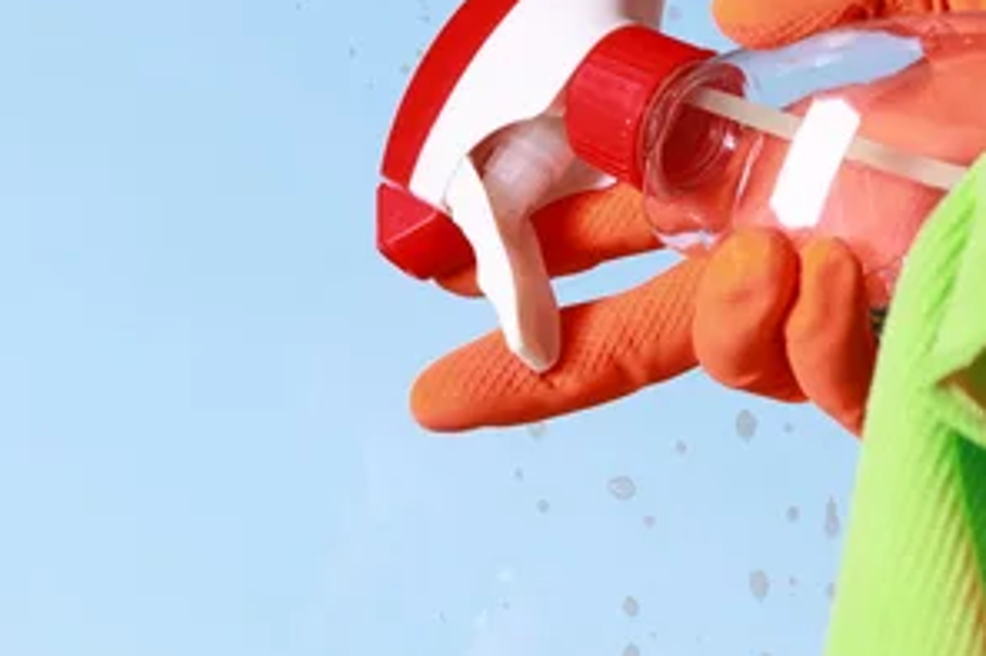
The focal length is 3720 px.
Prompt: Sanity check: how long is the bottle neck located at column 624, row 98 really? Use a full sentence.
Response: The actual length of the bottle neck located at column 624, row 98 is close to 1.4 inches.

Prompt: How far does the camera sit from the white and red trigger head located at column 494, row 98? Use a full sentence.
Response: In camera coordinates, the white and red trigger head located at column 494, row 98 has a depth of 35.9 inches.

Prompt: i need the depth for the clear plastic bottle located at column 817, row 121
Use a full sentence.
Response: Along the camera's viewing axis, the clear plastic bottle located at column 817, row 121 is 33.3 inches out.

